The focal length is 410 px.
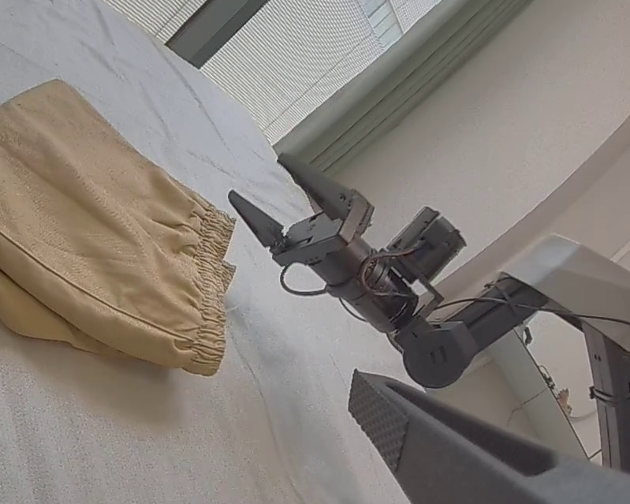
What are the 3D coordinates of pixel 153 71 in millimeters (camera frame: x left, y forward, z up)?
(339, 797, 401)

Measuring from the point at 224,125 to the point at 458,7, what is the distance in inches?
55.90

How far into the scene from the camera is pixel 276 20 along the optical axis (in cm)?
139.7

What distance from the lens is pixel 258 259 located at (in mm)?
633

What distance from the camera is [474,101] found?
205.5 centimetres

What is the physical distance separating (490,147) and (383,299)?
73.88 inches

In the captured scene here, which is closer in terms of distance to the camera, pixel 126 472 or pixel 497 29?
pixel 126 472

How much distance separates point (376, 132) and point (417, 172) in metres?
0.286

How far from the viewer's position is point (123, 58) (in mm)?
673

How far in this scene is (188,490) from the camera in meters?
0.265

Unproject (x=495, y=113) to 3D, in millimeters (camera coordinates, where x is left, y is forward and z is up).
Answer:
(-932, 2023, 639)

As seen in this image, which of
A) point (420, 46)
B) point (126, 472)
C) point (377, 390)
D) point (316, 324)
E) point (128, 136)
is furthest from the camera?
point (420, 46)

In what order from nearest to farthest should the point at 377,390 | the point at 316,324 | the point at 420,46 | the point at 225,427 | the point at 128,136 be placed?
the point at 377,390, the point at 225,427, the point at 128,136, the point at 316,324, the point at 420,46

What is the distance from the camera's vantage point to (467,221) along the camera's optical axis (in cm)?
202.9

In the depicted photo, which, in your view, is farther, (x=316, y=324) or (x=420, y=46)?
(x=420, y=46)

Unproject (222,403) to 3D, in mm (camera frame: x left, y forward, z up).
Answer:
(75, 358, -137)

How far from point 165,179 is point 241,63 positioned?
1.262m

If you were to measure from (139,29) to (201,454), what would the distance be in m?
1.089

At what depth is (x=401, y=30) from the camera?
1.836m

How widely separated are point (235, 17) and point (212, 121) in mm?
557

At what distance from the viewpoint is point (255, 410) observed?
1.303 feet

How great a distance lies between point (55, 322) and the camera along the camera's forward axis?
0.210m
